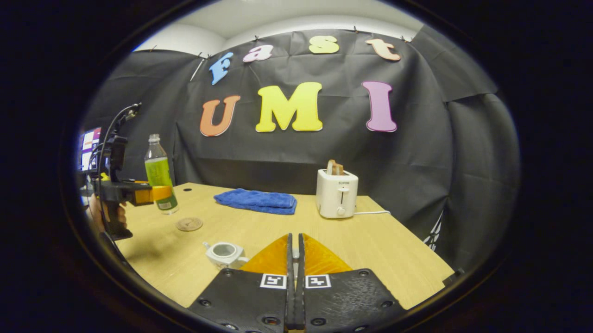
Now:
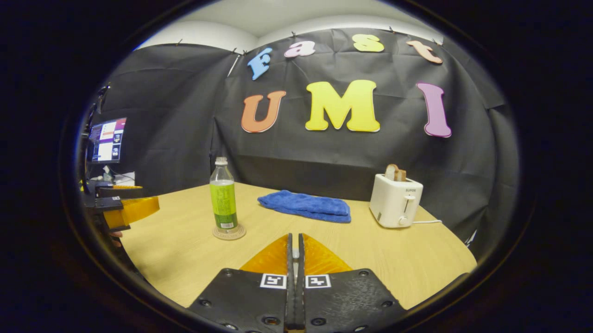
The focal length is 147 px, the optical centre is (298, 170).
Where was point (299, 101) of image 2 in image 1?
[252, 104]
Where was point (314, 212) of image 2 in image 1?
[262, 206]
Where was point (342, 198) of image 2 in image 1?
[290, 193]
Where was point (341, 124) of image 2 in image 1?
[287, 125]
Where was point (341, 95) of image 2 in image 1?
[288, 98]
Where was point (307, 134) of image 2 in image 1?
[257, 135]
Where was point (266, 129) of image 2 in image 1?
[221, 132]
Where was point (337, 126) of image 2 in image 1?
[283, 127]
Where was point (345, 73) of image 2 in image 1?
[294, 76]
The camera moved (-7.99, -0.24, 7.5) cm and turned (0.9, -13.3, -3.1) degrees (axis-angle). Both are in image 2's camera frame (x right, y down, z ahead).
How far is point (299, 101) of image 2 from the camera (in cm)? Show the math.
Same point in image 1: (252, 104)
Lens distortion: too large to triangulate
Depth ≈ 71.4 cm
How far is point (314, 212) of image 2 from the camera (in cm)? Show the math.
Same point in image 1: (262, 206)
Lens distortion: too large to triangulate
Depth ≈ 50.4 cm
